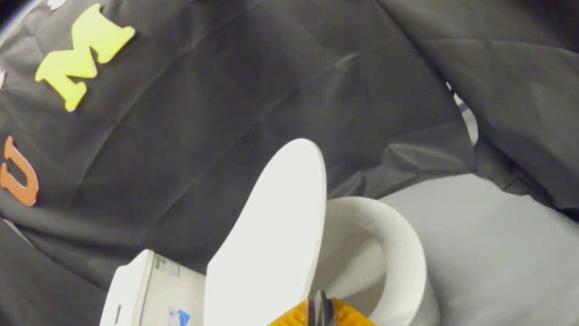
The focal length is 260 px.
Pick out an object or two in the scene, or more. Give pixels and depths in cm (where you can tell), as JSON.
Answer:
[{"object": "bowl", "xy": [406, 261]}, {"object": "white toilet lid", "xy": [271, 245]}, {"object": "tank", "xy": [140, 316], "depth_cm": 33.5}]

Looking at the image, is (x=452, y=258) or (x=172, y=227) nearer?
(x=452, y=258)

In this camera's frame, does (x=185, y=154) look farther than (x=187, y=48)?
Yes

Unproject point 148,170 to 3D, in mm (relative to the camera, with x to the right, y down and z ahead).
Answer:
(-541, 11, 870)

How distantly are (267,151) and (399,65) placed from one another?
0.575 meters

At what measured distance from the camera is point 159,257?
52.5 centimetres

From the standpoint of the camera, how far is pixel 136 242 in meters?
1.013

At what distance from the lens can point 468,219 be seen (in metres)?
0.689

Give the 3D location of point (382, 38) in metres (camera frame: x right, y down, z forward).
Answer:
(0.274, -0.474, 0.692)

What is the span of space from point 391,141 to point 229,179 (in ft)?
2.088

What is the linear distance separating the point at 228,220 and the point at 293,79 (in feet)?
2.272

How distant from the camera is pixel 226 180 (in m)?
0.957

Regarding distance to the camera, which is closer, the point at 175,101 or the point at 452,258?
the point at 452,258

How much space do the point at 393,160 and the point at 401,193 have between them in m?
0.182

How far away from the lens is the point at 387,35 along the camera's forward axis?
2.216 feet

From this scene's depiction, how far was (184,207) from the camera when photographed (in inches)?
38.67

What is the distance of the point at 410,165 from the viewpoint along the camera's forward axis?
946 mm

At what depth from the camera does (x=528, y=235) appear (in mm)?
472
